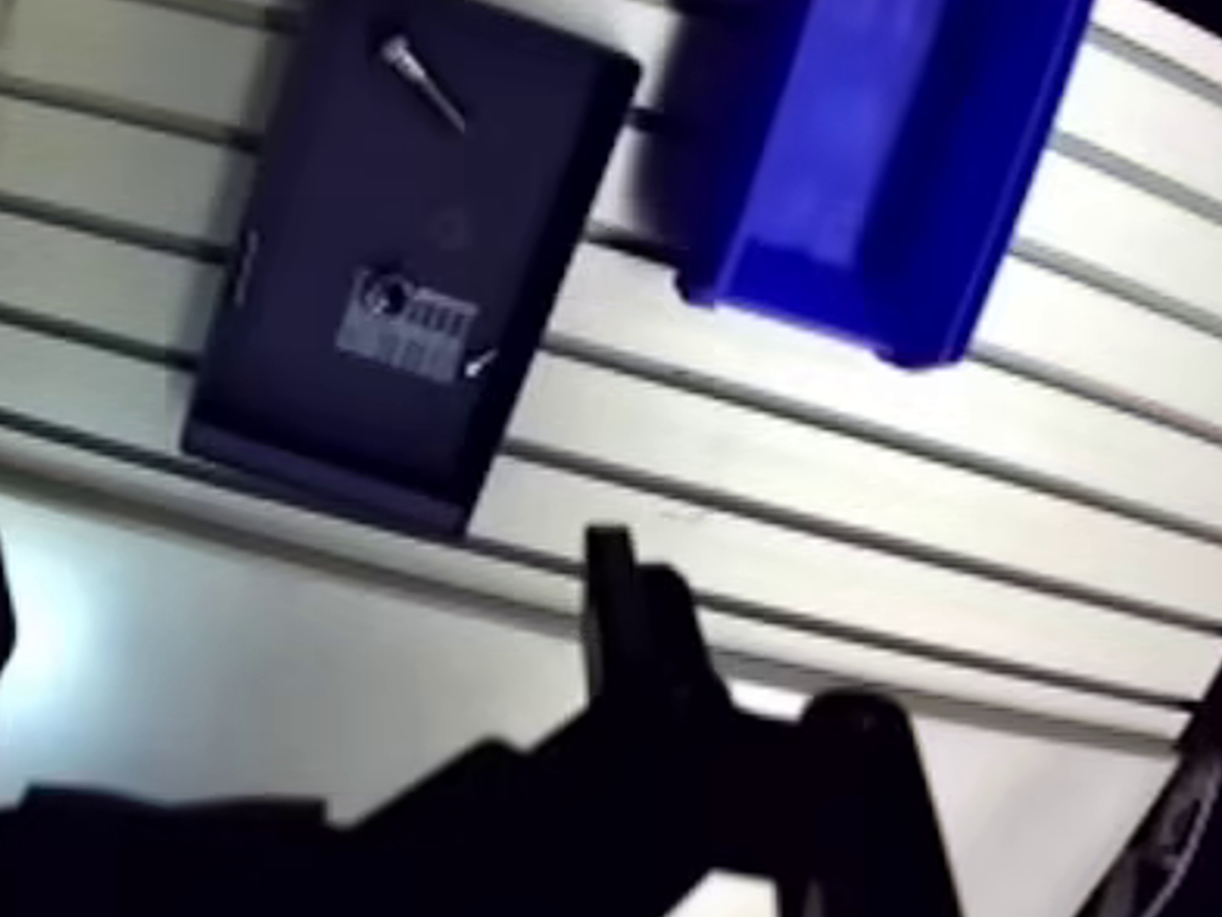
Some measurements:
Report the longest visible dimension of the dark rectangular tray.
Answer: 20.7 centimetres
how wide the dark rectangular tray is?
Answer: 12.6 centimetres
